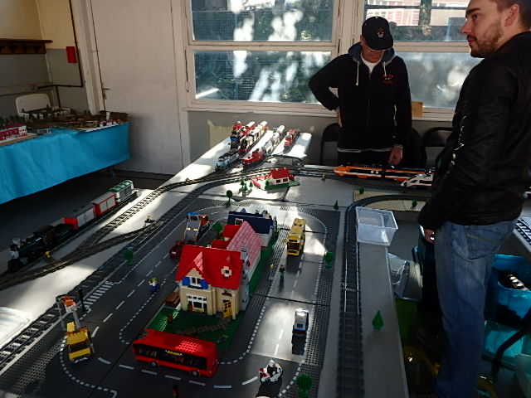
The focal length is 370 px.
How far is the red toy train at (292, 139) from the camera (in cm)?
328.0
